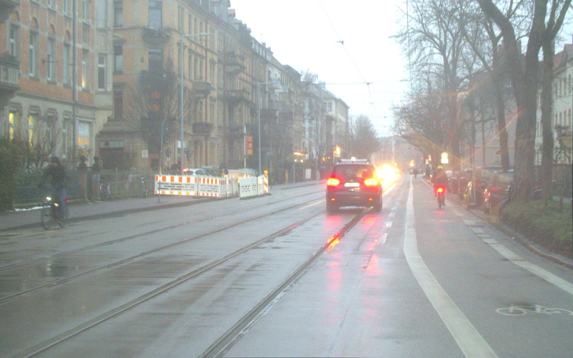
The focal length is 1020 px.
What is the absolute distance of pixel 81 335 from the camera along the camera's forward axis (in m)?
9.38

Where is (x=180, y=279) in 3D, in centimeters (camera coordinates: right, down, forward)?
(-513, 512, 5049)

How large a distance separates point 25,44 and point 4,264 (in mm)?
35211

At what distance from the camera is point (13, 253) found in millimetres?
17328

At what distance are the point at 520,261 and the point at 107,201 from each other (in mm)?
26912

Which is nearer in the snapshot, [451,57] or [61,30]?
[451,57]

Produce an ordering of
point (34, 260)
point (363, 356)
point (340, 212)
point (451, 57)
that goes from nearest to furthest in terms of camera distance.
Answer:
point (363, 356), point (451, 57), point (34, 260), point (340, 212)

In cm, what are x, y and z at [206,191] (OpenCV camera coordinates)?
(-388, 81, 5081)

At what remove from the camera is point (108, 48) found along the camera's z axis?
60.9 m

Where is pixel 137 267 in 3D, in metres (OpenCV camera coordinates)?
(-7.28, 4.50, 50.43)

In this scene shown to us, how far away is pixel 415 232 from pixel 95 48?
3878 cm

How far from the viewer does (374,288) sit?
1267 centimetres

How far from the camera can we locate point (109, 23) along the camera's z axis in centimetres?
6110

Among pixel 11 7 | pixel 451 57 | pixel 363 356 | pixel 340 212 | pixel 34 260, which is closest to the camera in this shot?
pixel 363 356

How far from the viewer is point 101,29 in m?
60.2

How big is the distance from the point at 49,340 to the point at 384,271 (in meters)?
6.78

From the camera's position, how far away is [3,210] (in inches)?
1227

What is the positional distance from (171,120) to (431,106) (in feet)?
118

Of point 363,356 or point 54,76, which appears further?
point 54,76

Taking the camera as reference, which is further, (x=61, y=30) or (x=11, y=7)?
(x=61, y=30)

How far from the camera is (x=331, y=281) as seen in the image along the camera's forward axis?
13.4 m

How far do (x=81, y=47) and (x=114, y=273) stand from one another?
13.9 meters

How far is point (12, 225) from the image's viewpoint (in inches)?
1026
